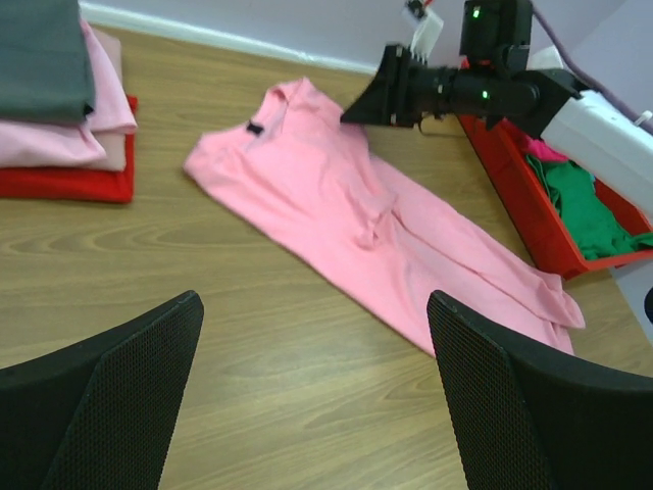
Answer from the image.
| measured distance the shirt seen at [338, 204] to the spot at pixel [232, 312] | 21 cm |
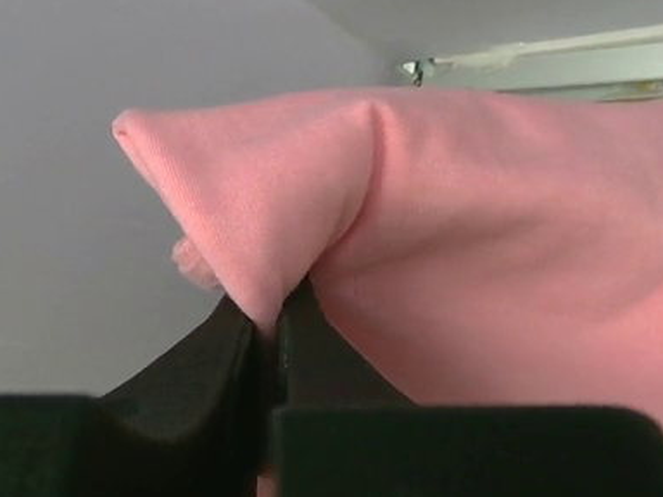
| measured distance the pink t-shirt seen at [575, 257] to the spot at pixel [137, 23] | 22 cm |
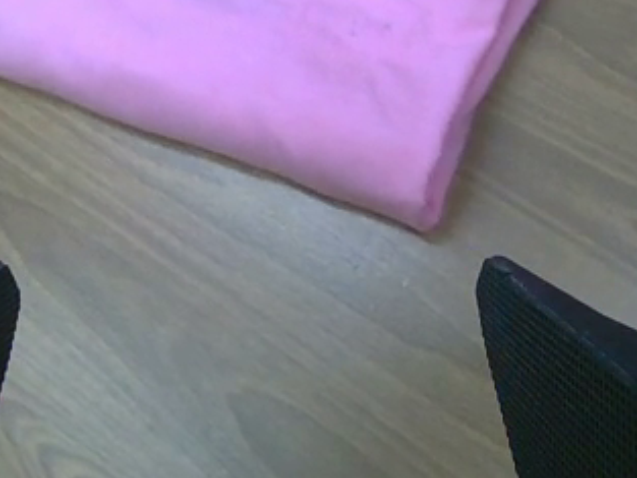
| measured distance the spot at pixel [408, 222] to the spot at pixel [58, 110] | 18 cm |
